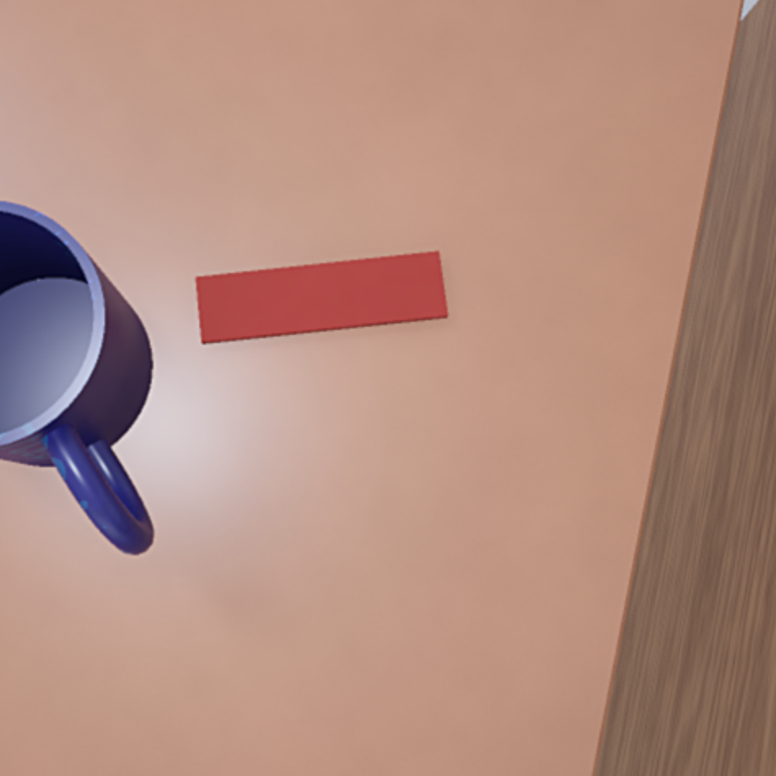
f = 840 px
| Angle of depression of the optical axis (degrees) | 80 |
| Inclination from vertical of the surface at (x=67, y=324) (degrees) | 90 |
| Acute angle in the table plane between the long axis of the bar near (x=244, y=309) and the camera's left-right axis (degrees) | 7 |
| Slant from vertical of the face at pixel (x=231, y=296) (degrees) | 90 |
